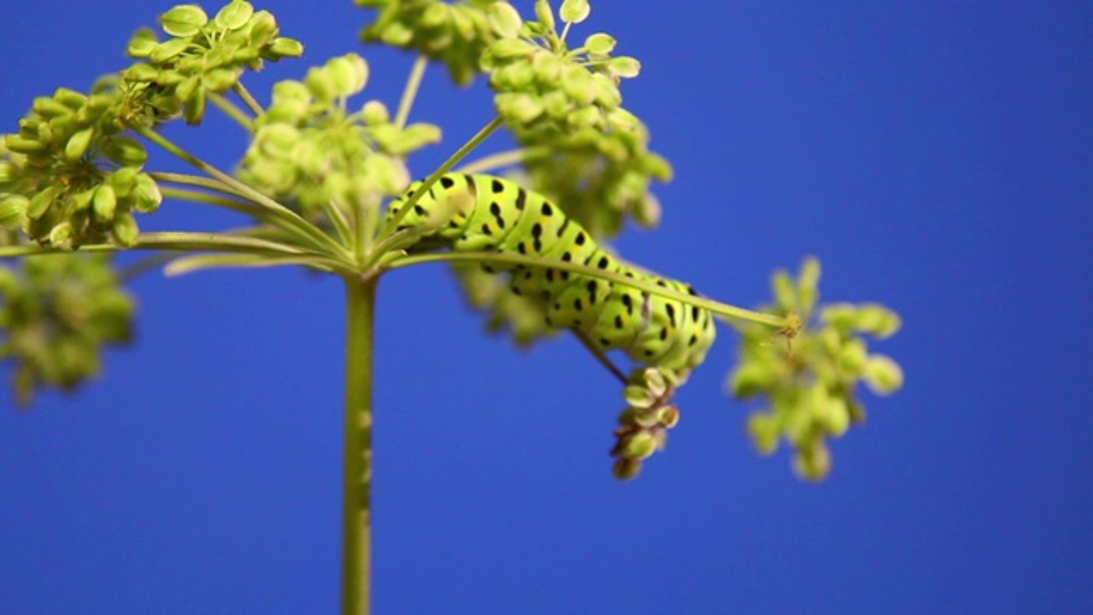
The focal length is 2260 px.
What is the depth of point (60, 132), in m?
0.225
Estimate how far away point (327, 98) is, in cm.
21.1
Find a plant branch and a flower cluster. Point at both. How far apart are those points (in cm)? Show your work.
Plant branch: at (253, 195), depth ≈ 23.2 cm
Flower cluster: at (813, 371), depth ≈ 22.9 cm
Offset across the image ≈ 6.0 cm
Depth offset = 23.2 - 22.9 = 0.3 cm
Straight-line distance = √(offset across the image² + depth offset²) = √(6.0² + 0.3²) = 6.0 cm
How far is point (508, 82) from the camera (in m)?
0.218
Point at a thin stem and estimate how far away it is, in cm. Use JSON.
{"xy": [598, 275], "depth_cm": 22.9}
